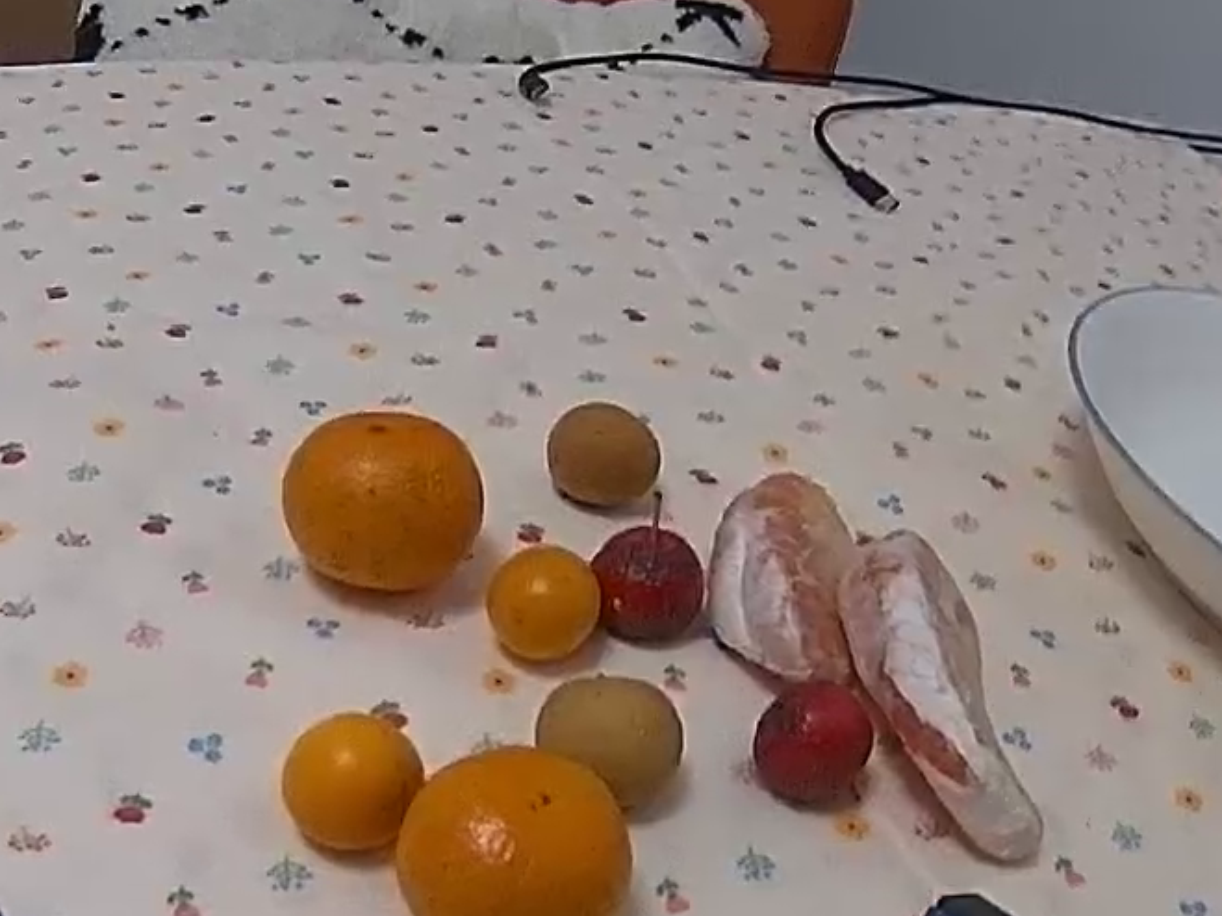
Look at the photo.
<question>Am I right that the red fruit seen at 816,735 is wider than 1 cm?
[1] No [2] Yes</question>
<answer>2</answer>
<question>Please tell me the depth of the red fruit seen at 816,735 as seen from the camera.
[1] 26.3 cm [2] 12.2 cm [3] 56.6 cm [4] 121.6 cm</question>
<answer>1</answer>
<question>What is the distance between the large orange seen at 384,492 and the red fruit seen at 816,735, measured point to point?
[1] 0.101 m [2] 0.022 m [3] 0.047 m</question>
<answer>1</answer>
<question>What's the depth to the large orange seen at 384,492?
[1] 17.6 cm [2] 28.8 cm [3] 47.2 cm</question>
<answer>2</answer>
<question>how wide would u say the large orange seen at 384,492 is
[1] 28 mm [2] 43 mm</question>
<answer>2</answer>
